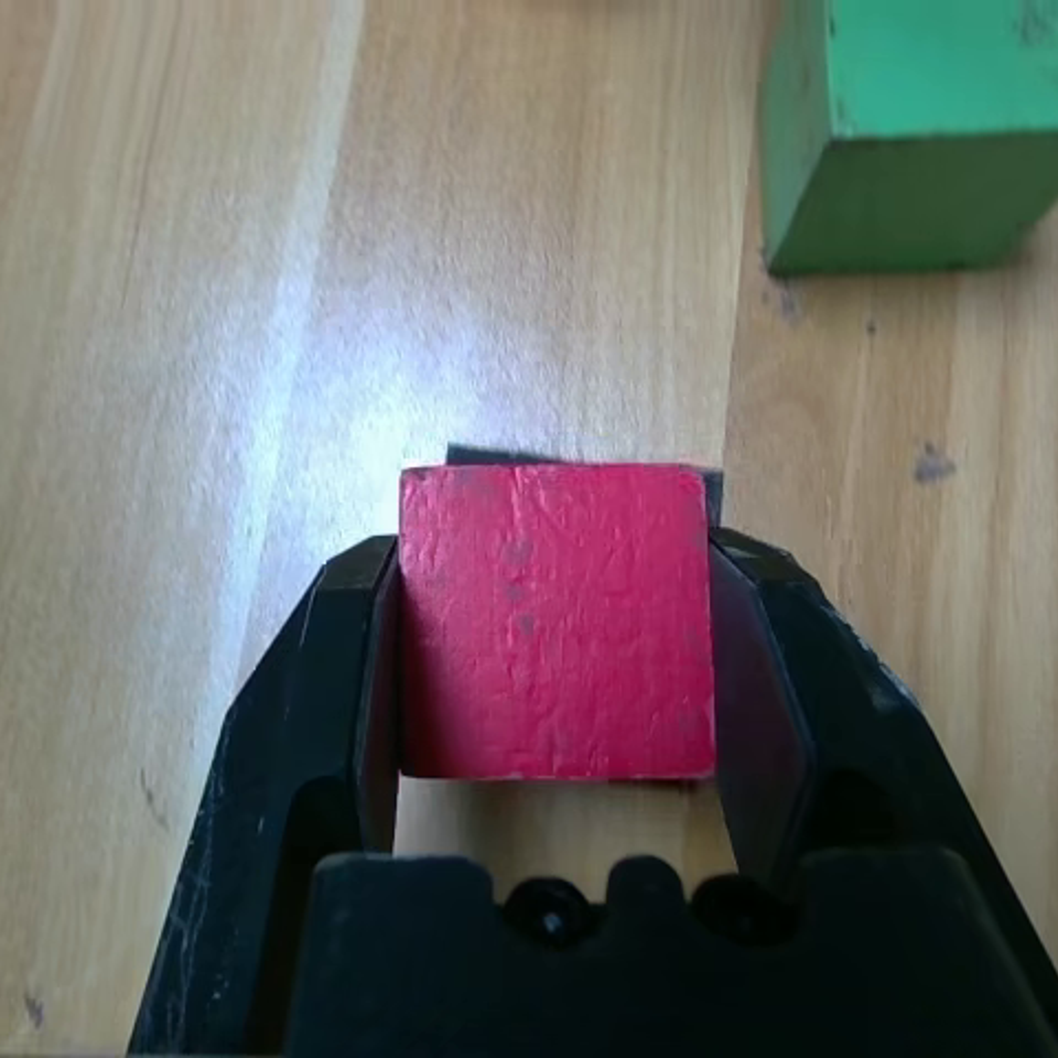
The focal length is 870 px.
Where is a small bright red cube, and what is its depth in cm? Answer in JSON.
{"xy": [554, 620], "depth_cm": 11.4}
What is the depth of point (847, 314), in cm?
15.5
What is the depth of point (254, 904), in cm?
6.9
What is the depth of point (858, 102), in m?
0.123
